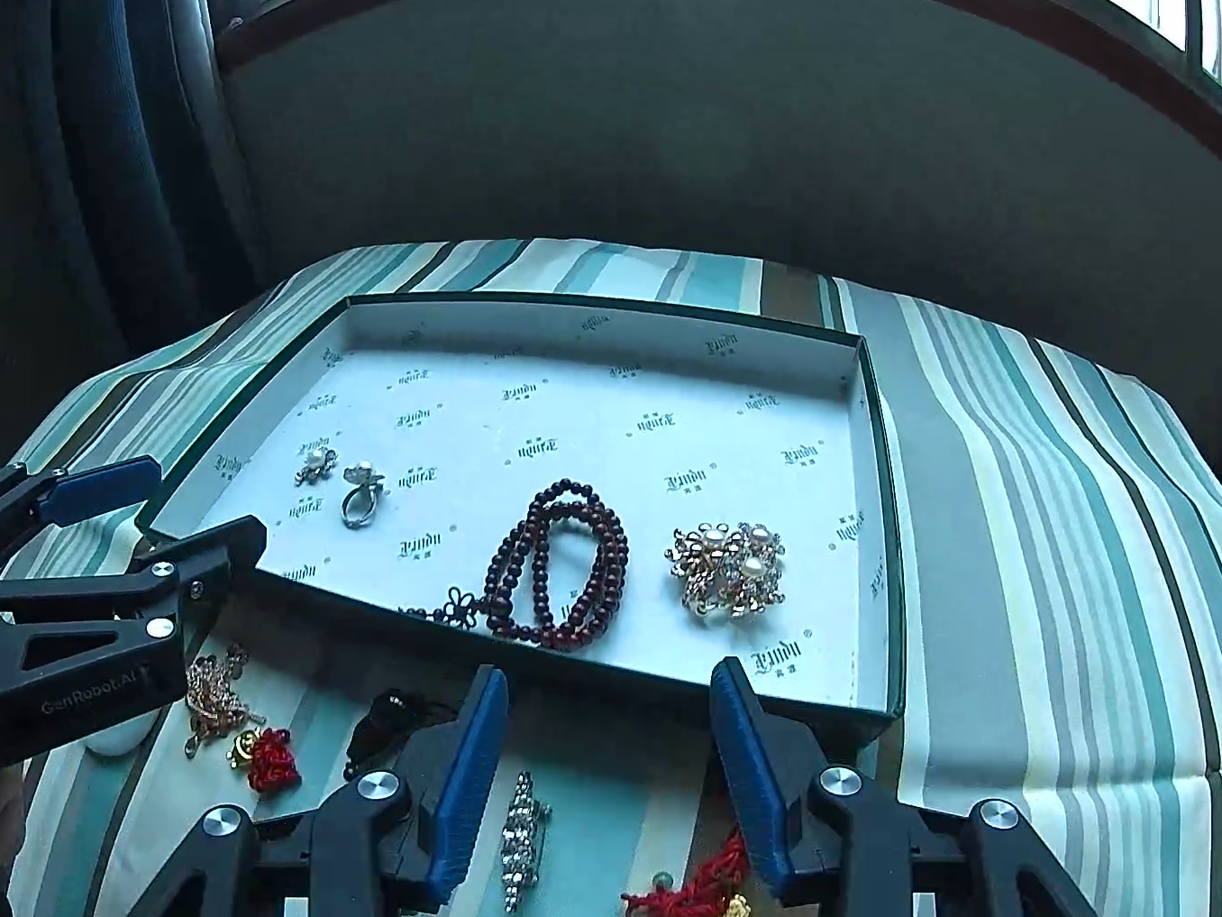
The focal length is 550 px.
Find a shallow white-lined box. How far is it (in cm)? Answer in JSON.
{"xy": [874, 515], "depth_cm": 20.2}
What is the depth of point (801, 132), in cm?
48.9
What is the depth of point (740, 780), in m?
0.09
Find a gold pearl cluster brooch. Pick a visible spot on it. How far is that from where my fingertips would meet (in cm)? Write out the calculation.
Where the fingertips would meet: at (613, 693), depth ≈ 12.9 cm
Gold pearl cluster brooch: at (730, 569), depth ≈ 19.6 cm
Ahead = object depth - fingertip depth = 19.6 - 12.9 = 6.7 cm
Right of the fingertips ≈ 4.3 cm
Down from the fingertips ≈ -2.6 cm
Total distance = √(ahead² + right² + down²) = √(6.7² + 4.3² + (-2.6)²) = 8.4 cm
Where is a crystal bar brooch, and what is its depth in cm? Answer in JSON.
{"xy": [520, 839], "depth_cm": 14.5}
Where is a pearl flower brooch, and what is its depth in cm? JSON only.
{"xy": [317, 463], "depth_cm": 25.2}
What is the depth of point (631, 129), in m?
0.54
